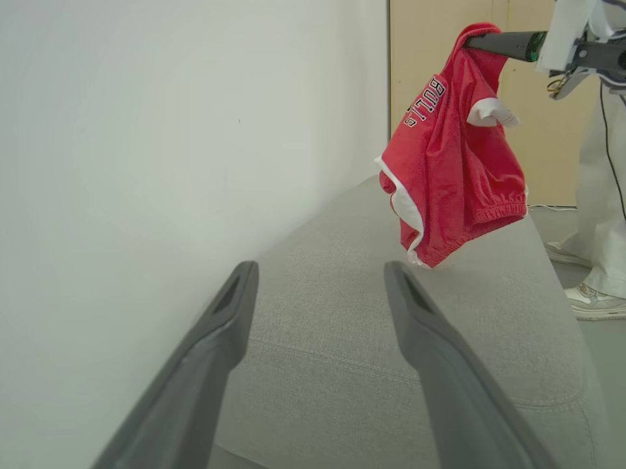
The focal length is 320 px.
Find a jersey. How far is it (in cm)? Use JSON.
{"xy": [452, 176], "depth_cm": 35.7}
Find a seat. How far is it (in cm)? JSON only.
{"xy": [497, 307], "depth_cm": 39.1}
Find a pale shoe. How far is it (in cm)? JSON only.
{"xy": [604, 303], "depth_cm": 85.8}
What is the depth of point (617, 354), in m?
0.770
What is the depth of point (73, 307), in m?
0.432
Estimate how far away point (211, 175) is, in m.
0.628
